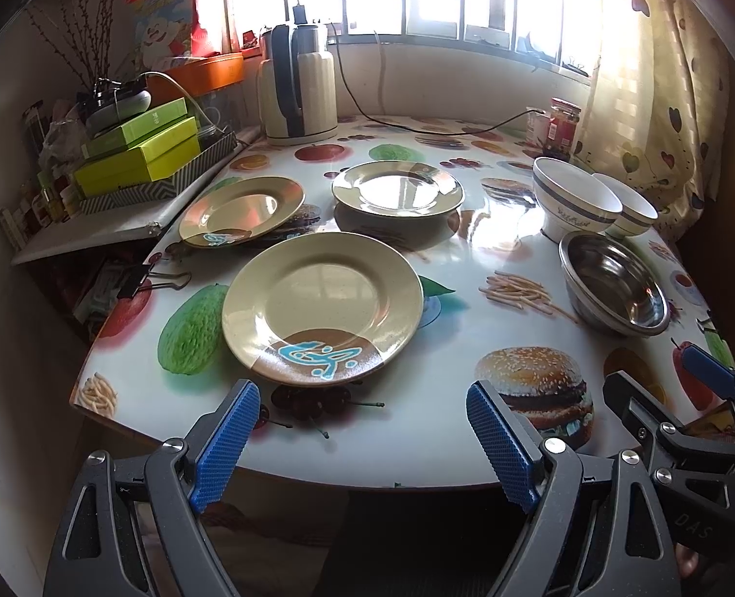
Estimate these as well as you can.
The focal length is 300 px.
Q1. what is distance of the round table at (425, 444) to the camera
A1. Approximately 0.153 metres.

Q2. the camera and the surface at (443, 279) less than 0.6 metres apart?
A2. yes

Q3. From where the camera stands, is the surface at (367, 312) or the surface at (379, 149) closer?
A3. The nearer one is the surface at (367, 312).

